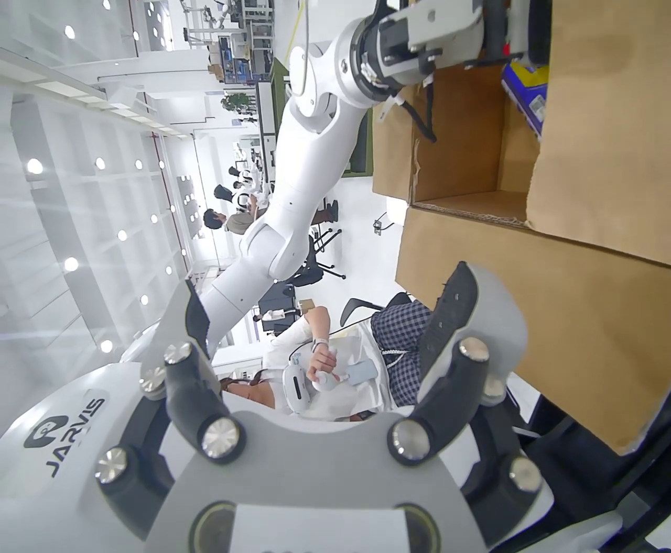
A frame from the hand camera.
**Say the depth of the surface at <540, 116>.
[A] 24.8 centimetres [B] 36.4 centimetres**
A

**Say the depth of the surface at <176, 33>.
[A] 513.9 centimetres [B] 246.1 centimetres**
A

**Say the depth of the surface at <151, 366>.
[A] 2.3 centimetres [B] 8.2 centimetres [C] 4.4 centimetres**
B

